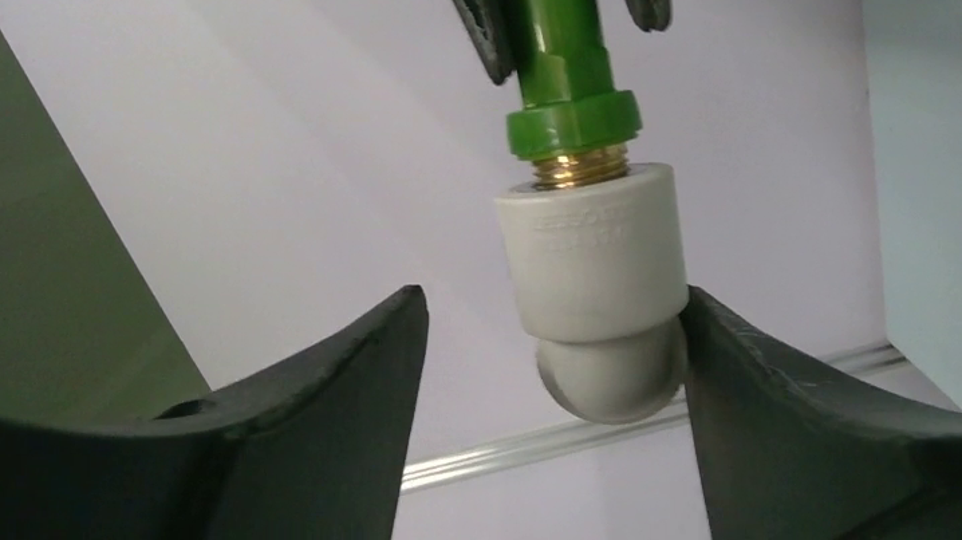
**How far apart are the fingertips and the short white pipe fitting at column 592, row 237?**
The short white pipe fitting at column 592, row 237 is 1.8 inches away.

